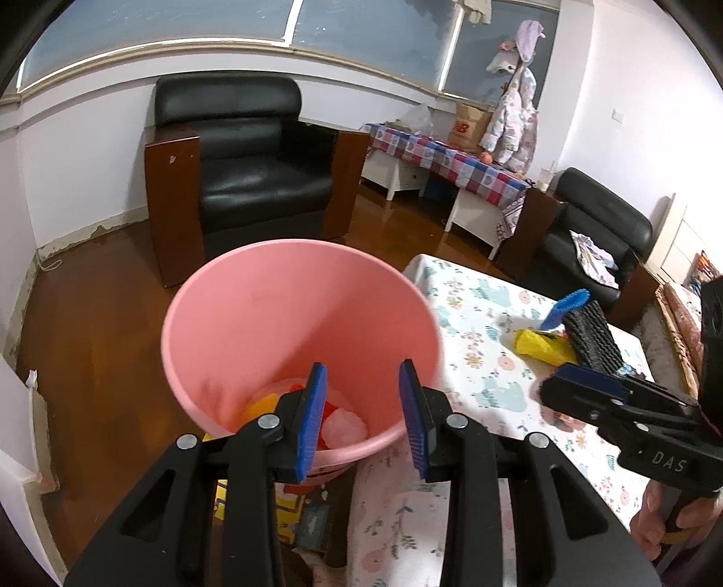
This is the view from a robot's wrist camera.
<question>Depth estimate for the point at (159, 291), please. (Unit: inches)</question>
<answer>The point at (159, 291) sits about 32.5 inches away.</answer>
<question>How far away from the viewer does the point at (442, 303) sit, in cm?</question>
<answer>It's roughly 31.0 centimeters from the lens.</answer>
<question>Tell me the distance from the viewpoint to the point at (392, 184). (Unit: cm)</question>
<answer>Looks like 192.5 centimeters.</answer>
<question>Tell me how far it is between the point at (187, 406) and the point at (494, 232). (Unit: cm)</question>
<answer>They're about 170.3 centimeters apart.</answer>
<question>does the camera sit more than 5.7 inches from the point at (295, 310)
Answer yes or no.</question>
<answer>yes</answer>
